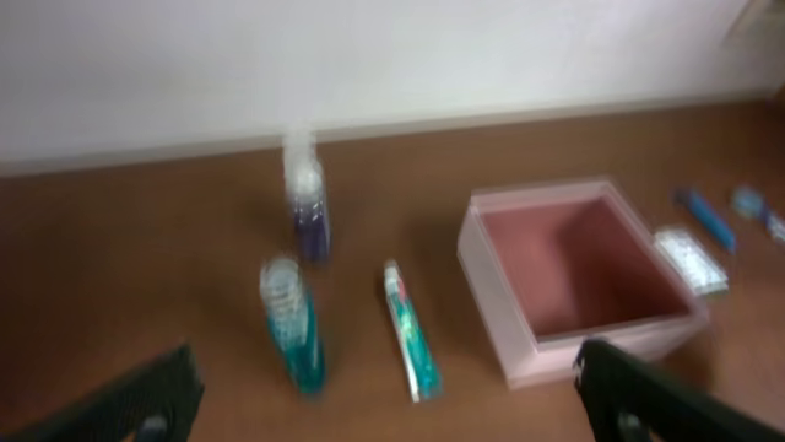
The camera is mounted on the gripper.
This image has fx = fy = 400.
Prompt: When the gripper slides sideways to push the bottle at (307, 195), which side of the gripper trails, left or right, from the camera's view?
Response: right

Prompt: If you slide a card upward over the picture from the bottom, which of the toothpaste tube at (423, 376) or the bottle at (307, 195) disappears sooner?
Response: the toothpaste tube

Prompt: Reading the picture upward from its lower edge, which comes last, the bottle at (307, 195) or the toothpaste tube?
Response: the bottle

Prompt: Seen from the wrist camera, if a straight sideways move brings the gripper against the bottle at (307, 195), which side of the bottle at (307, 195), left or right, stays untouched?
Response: left

